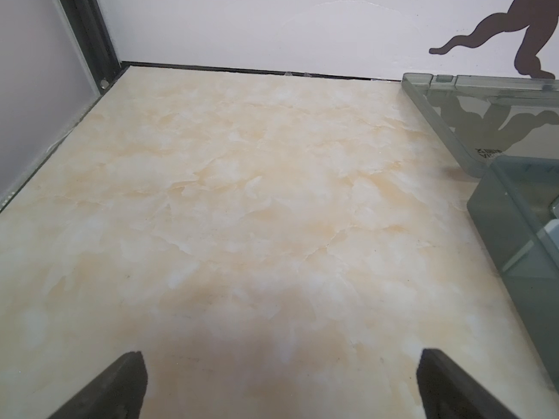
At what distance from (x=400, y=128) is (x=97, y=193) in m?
0.30

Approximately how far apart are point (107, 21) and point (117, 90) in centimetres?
12.5

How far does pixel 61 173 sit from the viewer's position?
24.3 centimetres

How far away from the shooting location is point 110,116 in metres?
0.30

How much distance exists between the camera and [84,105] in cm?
37.1

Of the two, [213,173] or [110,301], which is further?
[213,173]

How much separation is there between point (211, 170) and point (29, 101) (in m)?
0.22

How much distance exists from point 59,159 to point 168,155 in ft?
0.31

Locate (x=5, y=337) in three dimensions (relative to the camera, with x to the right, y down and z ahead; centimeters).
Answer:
(-15.4, 6.7, 16.2)

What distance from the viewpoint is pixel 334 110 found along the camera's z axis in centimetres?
32.8

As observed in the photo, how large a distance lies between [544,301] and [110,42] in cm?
51.4

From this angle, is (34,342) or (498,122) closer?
(34,342)

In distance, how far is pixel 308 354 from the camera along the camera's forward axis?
16.5cm

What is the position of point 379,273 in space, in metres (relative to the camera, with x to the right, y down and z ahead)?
(0.069, 0.041, 0.199)

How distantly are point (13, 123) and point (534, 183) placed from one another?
46.5cm

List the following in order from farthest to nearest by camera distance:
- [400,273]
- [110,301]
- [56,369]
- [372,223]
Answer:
[372,223], [400,273], [110,301], [56,369]

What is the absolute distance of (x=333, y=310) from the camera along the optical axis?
0.597ft

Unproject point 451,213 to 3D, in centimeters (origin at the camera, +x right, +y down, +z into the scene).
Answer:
(14.2, 0.3, 23.7)

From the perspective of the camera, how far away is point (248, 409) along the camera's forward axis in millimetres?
147

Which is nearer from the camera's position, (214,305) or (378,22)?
(214,305)

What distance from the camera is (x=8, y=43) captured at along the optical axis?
10.83 inches

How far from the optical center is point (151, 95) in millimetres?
327

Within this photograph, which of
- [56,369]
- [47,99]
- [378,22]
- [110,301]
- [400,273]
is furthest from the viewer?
[378,22]
